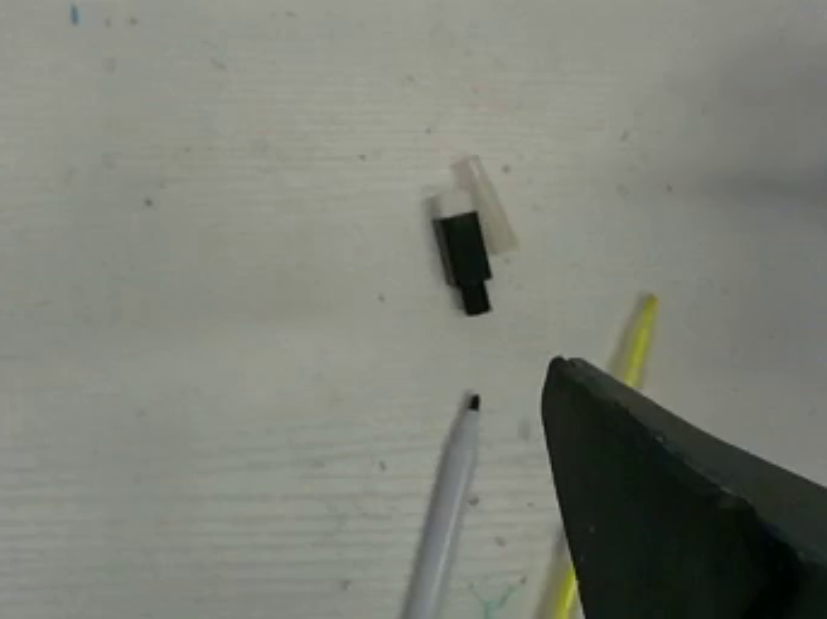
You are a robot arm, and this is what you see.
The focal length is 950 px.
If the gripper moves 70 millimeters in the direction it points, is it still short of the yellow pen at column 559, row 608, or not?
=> no
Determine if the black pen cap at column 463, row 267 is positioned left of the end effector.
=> no
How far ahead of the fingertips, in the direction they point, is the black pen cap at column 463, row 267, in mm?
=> 109 millimeters
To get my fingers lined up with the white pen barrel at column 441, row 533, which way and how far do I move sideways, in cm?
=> 4.5 centimeters right
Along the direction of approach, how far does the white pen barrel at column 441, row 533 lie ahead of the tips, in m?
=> 0.047 meters
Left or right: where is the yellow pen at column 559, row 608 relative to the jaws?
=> right
